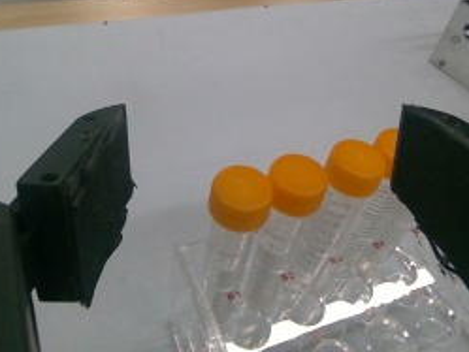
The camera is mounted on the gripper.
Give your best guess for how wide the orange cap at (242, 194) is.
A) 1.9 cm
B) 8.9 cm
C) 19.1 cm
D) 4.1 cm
A
